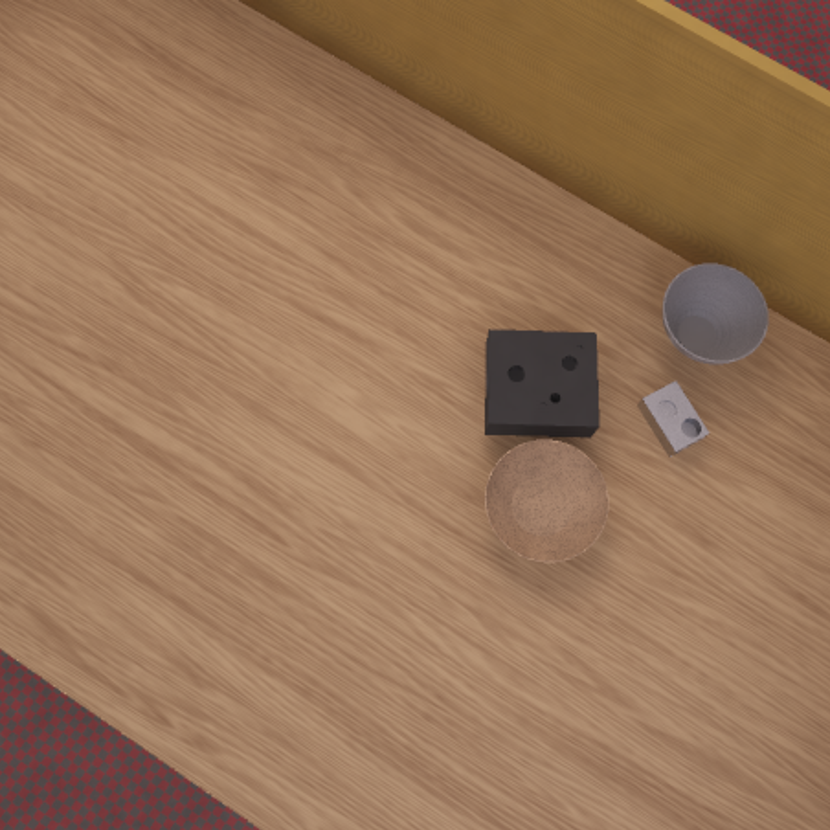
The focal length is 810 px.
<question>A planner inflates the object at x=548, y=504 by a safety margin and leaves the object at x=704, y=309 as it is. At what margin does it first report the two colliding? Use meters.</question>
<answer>0.210 m</answer>
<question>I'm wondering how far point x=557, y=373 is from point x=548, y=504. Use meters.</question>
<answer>0.192 m</answer>
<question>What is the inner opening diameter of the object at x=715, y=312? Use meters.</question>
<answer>0.153 m</answer>
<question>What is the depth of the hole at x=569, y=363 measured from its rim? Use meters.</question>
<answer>0.011 m</answer>
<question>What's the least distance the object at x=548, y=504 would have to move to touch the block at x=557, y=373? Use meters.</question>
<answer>0.019 m</answer>
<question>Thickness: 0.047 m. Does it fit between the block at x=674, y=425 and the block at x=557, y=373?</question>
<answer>yes</answer>
